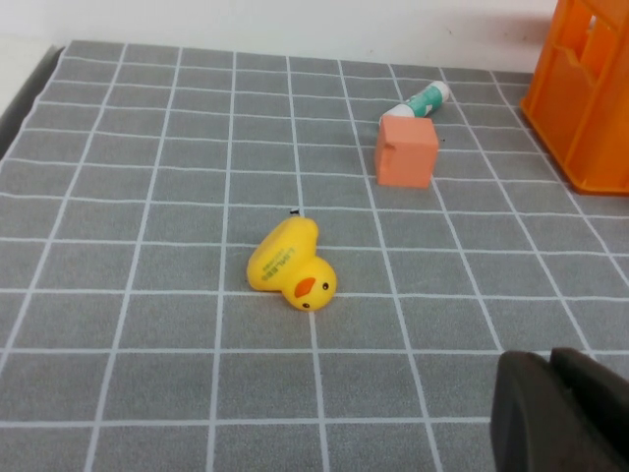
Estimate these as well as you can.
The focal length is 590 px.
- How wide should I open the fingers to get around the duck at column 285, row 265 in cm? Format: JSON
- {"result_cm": 4.5}
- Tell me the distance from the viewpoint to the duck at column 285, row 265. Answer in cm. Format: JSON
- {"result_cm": 30.3}
